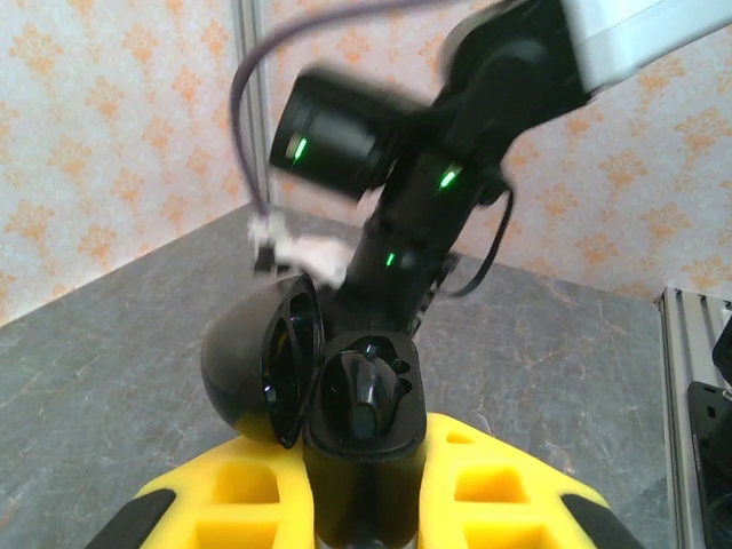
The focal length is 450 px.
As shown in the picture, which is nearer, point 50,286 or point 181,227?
point 50,286

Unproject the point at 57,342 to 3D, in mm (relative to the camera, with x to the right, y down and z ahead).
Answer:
(-347, 77, 511)

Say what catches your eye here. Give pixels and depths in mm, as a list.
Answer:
- black charging case [364, 439]: 67 mm

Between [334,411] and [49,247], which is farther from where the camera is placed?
[49,247]

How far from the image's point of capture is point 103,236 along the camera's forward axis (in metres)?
0.65

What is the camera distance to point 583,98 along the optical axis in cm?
21.9

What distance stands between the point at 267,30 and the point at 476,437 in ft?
2.76

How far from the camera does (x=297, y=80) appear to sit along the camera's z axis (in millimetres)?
240

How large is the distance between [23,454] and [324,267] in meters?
0.32

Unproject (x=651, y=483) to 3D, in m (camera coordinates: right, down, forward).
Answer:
(0.248, 0.177, 0.379)

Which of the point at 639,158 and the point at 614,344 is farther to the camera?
the point at 639,158

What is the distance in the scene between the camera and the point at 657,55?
21.1 centimetres

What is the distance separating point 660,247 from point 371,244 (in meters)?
0.54

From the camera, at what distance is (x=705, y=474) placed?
382 millimetres

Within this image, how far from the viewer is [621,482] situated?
1.246ft

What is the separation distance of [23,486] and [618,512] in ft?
1.57

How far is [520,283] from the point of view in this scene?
64.9 centimetres

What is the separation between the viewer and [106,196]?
64.2cm
